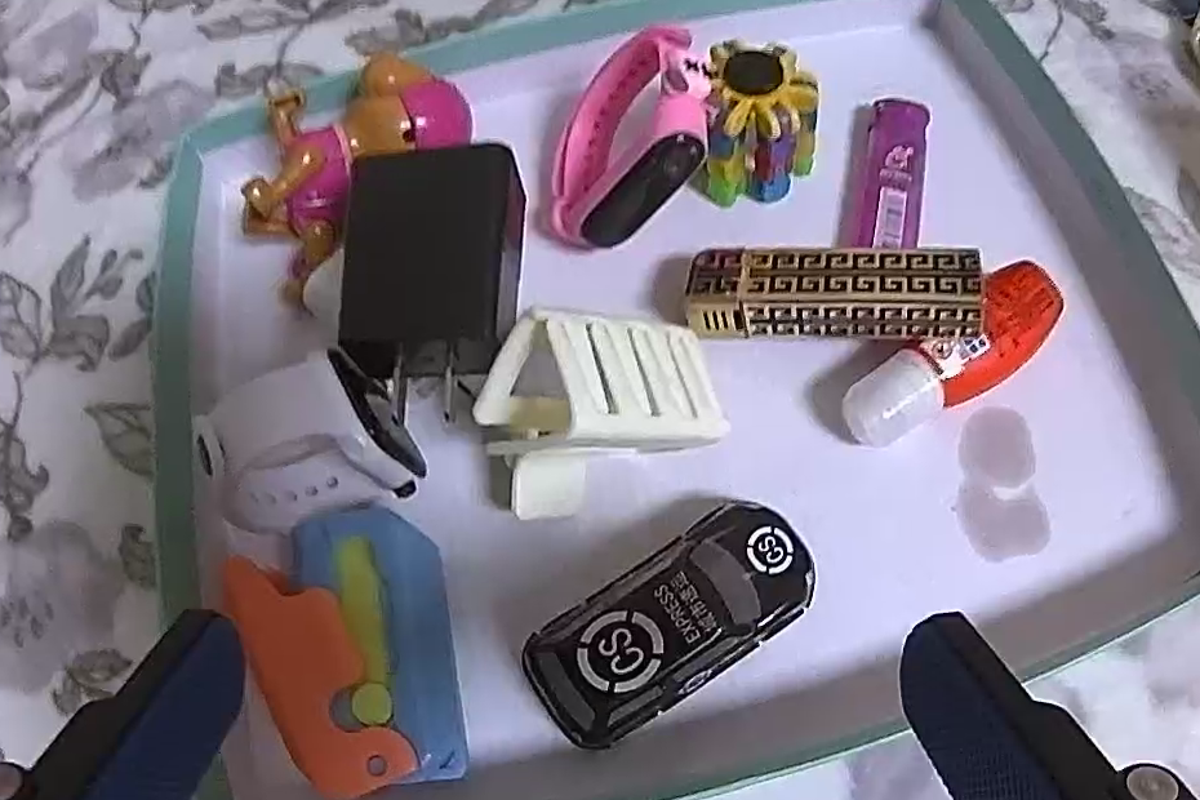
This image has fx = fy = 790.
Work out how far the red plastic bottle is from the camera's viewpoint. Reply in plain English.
Close to 194mm.
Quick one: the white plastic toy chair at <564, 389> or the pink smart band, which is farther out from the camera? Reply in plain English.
The pink smart band lies farther out.
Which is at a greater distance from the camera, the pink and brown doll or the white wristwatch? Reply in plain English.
The pink and brown doll is more distant.
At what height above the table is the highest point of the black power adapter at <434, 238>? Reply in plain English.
It reaches 58mm.
